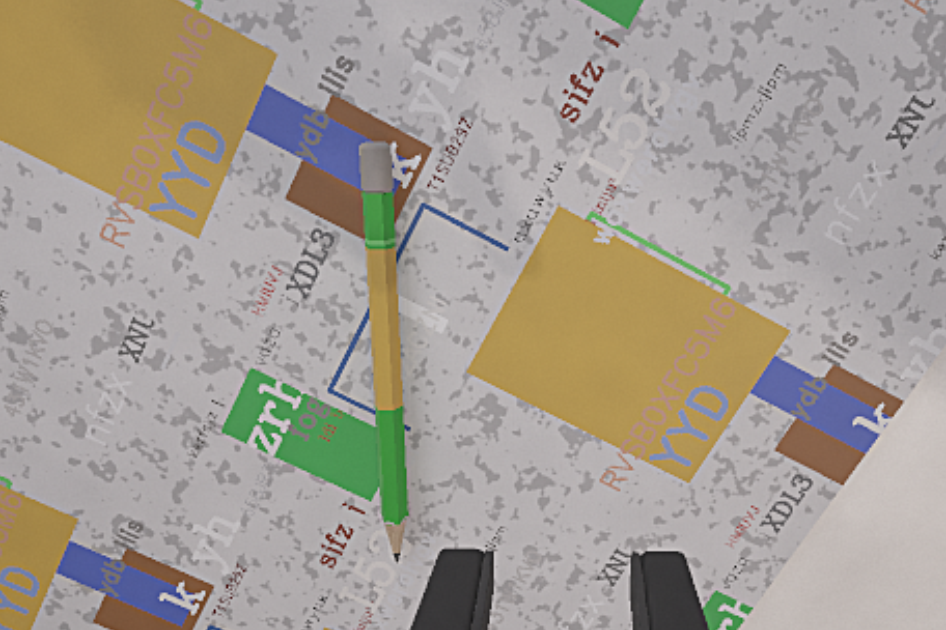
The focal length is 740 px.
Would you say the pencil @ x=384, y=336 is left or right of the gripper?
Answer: left
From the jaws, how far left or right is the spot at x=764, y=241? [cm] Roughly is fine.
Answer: 6 cm right
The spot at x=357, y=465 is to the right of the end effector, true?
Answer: no
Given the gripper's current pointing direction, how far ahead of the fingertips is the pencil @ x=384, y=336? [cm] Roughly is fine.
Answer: 8 cm
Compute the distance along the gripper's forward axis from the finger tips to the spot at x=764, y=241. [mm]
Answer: 91 mm
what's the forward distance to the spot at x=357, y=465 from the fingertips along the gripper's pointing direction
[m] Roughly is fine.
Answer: 0.09 m
